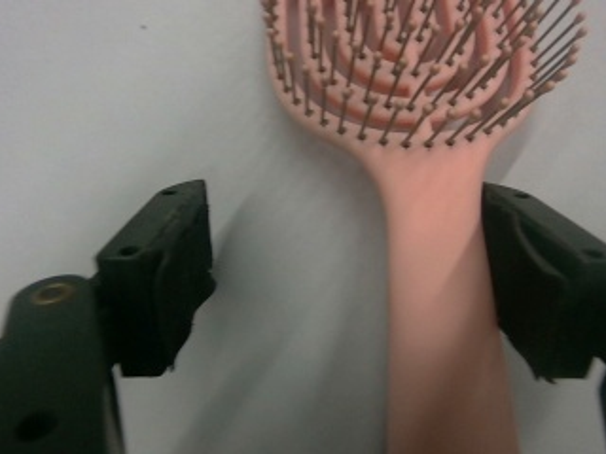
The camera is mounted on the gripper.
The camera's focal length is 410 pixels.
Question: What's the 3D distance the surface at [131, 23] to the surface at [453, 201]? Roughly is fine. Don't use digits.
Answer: eleven centimetres

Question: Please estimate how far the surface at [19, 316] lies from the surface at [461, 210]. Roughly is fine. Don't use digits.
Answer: eight centimetres

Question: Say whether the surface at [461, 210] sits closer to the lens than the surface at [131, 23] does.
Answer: yes

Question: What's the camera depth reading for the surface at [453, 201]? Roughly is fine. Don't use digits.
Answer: eight centimetres

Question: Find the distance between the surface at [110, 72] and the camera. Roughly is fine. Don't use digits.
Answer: twelve centimetres

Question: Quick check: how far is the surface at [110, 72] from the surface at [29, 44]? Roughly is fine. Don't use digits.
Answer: three centimetres

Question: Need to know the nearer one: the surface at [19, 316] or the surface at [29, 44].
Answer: the surface at [19, 316]

